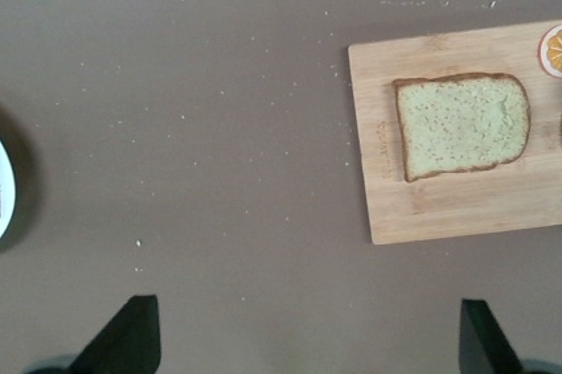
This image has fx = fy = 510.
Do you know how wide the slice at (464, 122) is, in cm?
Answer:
Roughly 14 cm
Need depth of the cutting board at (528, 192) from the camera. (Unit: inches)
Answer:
Roughly 23 in
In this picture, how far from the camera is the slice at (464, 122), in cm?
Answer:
Roughly 56 cm
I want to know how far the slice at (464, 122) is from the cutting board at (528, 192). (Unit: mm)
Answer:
Roughly 119 mm
